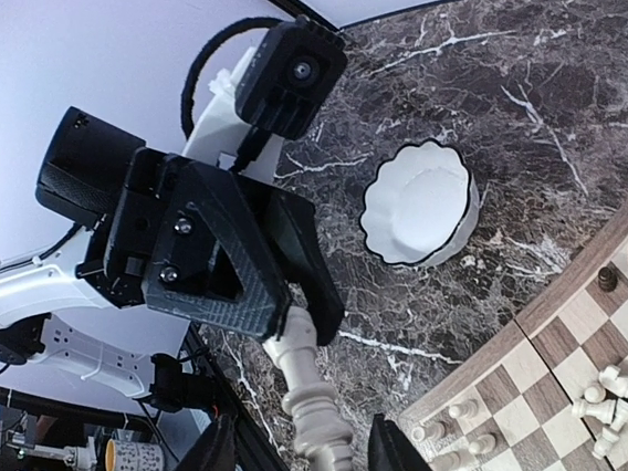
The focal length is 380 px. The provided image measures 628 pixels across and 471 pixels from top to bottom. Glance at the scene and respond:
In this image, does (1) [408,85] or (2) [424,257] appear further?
(1) [408,85]

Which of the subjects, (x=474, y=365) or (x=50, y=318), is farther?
(x=50, y=318)

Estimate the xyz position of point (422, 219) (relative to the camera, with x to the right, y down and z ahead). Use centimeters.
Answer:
(11.9, -1.8, 40.2)

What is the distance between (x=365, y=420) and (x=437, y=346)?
0.116 meters

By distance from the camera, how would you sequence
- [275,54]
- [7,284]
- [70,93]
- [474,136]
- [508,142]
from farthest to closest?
[70,93] → [474,136] → [508,142] → [7,284] → [275,54]

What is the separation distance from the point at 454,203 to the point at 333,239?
0.634 feet

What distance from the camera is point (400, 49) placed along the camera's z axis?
0.544 meters

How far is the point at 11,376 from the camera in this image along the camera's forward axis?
0.572 meters

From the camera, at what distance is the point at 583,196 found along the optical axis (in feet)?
0.902

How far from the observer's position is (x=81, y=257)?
10.60 inches

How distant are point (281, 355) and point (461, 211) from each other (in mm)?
308

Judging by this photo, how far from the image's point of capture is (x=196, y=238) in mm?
148

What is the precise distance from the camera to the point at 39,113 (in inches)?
21.20

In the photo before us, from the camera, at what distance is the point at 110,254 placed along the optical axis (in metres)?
0.157

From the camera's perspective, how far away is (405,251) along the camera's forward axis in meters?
0.398

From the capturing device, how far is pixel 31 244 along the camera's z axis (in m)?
0.582

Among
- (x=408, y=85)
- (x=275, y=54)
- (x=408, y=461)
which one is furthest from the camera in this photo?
(x=408, y=85)

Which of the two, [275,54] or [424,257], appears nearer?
[275,54]

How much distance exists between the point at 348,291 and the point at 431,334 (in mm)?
136

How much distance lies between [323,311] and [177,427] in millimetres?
732

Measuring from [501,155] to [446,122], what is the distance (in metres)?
0.098

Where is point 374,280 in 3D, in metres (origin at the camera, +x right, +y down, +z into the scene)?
(0.071, 0.052, 0.438)

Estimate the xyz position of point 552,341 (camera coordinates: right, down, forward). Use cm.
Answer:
(18.1, 7.8, 24.0)
